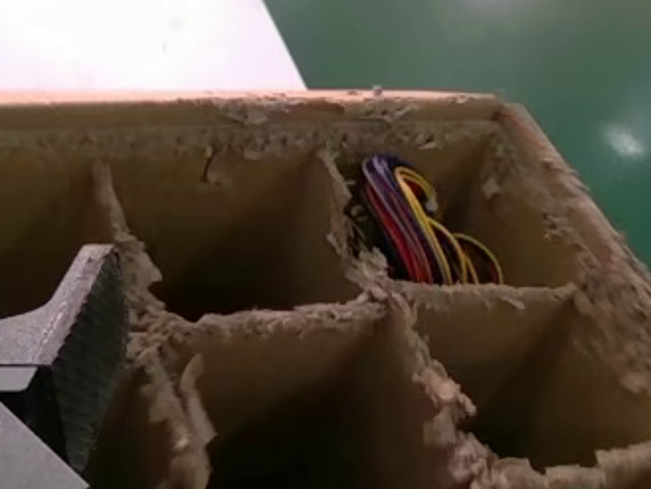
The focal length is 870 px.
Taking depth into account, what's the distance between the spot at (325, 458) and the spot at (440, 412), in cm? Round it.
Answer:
7 cm
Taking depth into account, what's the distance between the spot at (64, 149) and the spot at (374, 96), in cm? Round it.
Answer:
13 cm
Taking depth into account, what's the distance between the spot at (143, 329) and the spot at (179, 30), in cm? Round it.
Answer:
56 cm
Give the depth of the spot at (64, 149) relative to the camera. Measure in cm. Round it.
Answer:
32 cm
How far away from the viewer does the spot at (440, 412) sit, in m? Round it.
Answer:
0.30 m
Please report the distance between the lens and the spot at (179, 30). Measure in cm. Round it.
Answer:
80 cm
